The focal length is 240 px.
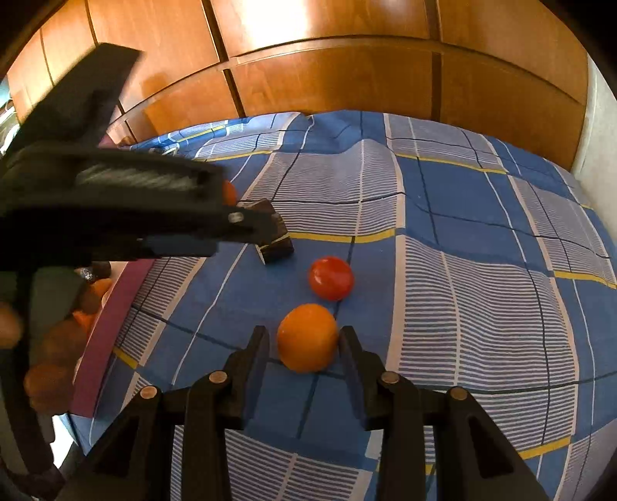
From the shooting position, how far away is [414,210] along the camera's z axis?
18.4cm

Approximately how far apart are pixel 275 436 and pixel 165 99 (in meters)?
0.651

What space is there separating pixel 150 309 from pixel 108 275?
0.103 meters

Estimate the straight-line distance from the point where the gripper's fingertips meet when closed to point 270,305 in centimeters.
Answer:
4.4

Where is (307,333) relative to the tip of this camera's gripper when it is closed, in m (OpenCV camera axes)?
(0.001, -0.004, -0.013)

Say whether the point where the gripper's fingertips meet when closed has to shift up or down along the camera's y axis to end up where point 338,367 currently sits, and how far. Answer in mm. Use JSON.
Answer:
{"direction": "down", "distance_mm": 21}

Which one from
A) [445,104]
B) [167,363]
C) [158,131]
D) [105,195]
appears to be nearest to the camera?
[105,195]

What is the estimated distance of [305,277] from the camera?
174mm

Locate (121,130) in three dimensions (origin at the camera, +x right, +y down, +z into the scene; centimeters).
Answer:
(-54.8, -41.7, 46.4)

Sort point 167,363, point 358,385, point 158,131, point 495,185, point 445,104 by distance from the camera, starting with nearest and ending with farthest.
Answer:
point 358,385 → point 167,363 → point 495,185 → point 445,104 → point 158,131

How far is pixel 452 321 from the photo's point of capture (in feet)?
0.393

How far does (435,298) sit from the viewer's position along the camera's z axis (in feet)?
0.433

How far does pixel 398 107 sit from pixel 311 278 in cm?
38.0

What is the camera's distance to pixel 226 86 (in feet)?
1.182

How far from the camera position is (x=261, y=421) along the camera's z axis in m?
0.114

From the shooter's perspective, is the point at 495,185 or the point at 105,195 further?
the point at 495,185

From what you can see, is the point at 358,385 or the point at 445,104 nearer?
the point at 358,385

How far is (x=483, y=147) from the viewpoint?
9.48 inches

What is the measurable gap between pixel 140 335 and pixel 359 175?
0.256 meters

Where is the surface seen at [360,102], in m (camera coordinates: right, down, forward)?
(0.104, -0.300, 0.342)

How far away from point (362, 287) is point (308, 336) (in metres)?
0.060

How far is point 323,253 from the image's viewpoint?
0.615 feet

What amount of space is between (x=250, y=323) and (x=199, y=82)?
511mm

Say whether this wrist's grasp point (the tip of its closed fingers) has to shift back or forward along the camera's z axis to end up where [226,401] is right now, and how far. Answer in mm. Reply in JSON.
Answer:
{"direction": "back", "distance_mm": 61}

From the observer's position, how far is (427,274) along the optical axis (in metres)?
0.144

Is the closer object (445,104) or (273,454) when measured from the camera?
(273,454)

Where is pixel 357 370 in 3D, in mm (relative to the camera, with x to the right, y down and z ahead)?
(21, 39, 83)
